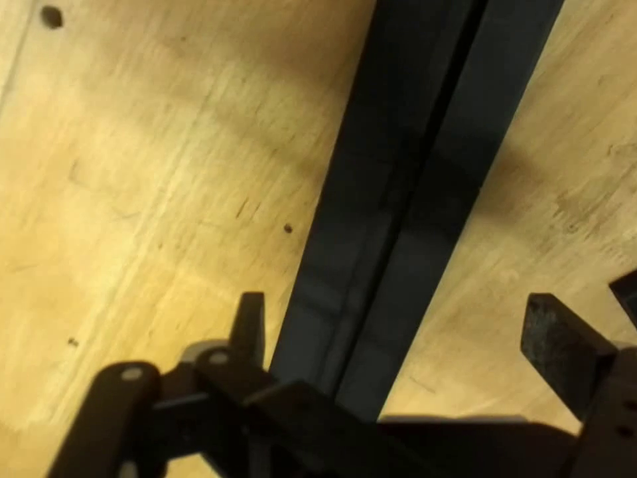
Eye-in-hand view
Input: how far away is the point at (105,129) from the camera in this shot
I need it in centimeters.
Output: The point at (105,129) sits about 21.9 cm away.
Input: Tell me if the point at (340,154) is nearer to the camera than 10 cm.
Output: No
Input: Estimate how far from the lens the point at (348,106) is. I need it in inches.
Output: The camera is 8.1 in from the point at (348,106).
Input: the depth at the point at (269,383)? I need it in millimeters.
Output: About 102 mm.
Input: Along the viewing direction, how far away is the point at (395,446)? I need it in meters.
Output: Around 0.079 m.
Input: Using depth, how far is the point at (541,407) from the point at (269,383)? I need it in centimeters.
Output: Just about 21.8 cm.
